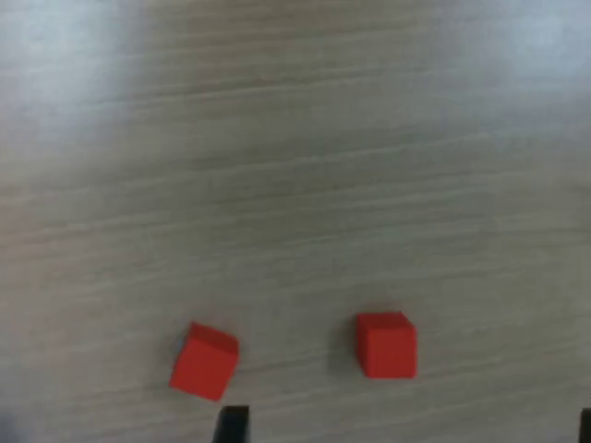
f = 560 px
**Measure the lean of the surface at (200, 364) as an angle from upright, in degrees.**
83

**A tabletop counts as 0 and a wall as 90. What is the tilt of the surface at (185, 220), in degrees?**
0

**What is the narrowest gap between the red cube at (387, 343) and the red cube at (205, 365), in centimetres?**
6.1

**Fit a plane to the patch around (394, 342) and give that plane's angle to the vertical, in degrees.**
86

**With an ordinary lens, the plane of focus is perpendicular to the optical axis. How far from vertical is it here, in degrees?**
79

